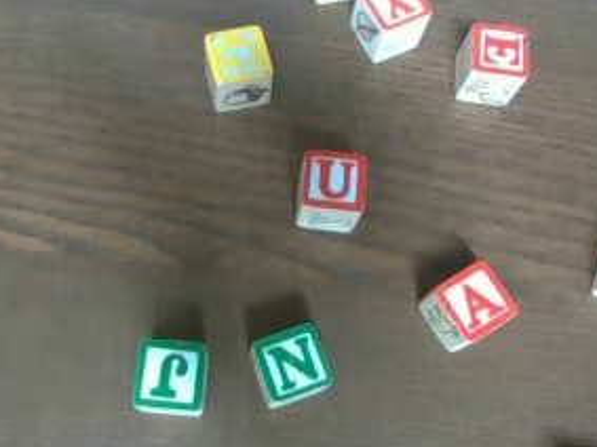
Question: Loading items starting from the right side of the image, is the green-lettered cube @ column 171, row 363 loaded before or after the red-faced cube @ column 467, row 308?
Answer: after

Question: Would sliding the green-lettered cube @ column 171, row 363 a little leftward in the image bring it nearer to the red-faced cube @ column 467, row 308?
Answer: no

